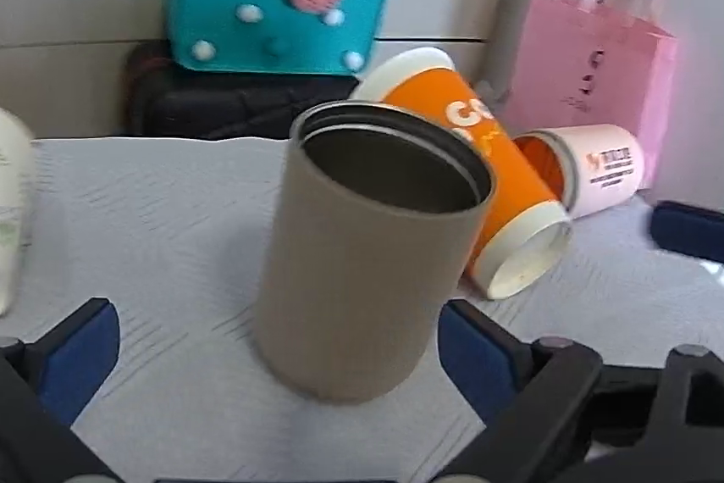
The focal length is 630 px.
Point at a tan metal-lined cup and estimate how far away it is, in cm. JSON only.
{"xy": [362, 252], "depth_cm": 20.3}
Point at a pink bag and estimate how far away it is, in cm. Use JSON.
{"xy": [591, 66], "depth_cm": 95.5}
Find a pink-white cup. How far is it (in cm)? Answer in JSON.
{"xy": [591, 169], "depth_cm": 36.4}
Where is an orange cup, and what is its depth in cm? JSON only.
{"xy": [514, 193], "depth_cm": 30.4}
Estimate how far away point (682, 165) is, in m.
0.852
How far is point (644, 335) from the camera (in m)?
0.312
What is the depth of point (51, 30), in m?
0.925
